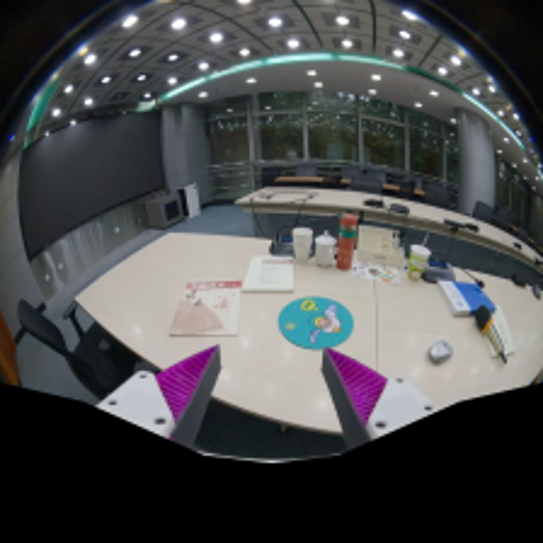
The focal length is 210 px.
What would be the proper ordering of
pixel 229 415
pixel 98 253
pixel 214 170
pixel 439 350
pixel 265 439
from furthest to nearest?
pixel 214 170, pixel 98 253, pixel 229 415, pixel 265 439, pixel 439 350

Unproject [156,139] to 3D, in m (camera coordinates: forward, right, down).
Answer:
(3.402, -2.504, -2.850)

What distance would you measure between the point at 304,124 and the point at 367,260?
479.4 centimetres

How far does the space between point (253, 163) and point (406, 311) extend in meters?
5.122

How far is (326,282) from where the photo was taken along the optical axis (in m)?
0.765

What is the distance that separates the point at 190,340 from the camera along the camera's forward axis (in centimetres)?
54.8

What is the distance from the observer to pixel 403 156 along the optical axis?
393.7 centimetres

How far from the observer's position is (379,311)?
0.606 m

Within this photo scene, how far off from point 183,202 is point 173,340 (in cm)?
436.1

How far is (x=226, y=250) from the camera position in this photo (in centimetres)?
104.7

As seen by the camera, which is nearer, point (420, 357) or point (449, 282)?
point (420, 357)

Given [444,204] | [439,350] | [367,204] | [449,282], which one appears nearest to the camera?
[439,350]

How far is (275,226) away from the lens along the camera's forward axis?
8.757ft

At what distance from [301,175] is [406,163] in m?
2.811

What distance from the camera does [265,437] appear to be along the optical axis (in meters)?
0.864

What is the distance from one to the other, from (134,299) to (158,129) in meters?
4.569

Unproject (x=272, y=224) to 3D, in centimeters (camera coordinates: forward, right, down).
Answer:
(266.1, 1.1, -59.4)

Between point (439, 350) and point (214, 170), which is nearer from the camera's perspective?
point (439, 350)

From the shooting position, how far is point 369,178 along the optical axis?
236.8cm

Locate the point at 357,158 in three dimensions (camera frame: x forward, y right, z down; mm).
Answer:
(4335, 2082, -2724)

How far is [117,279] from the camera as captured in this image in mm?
855

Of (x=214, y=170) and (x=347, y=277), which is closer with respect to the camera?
(x=347, y=277)

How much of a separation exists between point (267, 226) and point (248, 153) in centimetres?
316.0
